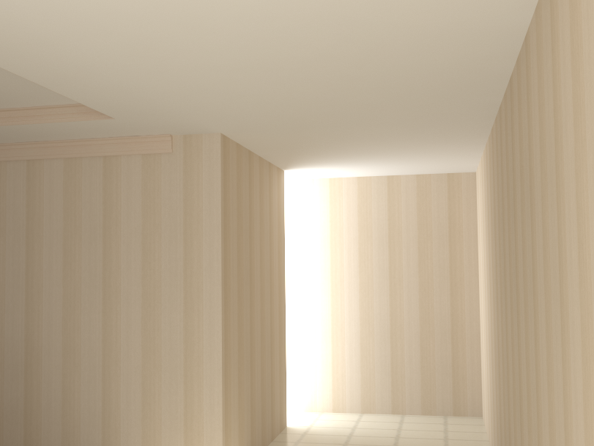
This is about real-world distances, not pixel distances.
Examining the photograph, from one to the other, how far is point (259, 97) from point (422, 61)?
3.38 feet

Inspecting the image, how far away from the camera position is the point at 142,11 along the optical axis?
2448mm

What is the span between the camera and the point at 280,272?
6199 millimetres

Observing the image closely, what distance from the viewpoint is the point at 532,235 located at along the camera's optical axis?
263 cm

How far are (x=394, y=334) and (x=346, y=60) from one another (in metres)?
4.26

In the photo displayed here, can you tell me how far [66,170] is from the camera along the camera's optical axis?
4.88 metres

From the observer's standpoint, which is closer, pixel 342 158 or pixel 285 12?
pixel 285 12

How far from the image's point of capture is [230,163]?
15.8 feet

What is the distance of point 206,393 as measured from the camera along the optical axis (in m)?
4.53

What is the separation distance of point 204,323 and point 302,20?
2.60 meters

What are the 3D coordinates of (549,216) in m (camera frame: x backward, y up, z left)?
(-2.21, 0.02, -0.87)

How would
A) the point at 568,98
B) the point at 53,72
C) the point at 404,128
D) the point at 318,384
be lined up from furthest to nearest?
the point at 318,384
the point at 404,128
the point at 53,72
the point at 568,98

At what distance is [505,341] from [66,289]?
10.2 ft

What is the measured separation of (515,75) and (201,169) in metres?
2.35

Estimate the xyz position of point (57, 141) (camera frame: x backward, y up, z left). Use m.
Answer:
(-4.86, 0.60, 1.77)

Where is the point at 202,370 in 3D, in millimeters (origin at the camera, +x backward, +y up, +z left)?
(-4549, -1032, 660)

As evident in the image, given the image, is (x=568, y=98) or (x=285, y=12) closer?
(x=568, y=98)

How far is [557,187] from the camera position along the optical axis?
205 cm

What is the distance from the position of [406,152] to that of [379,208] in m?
1.47

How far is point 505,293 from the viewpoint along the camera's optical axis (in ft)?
12.5

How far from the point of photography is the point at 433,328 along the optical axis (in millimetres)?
6667

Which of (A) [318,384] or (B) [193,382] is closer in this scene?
(B) [193,382]

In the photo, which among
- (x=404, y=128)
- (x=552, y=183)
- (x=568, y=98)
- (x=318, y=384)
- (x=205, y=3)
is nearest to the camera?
(x=568, y=98)
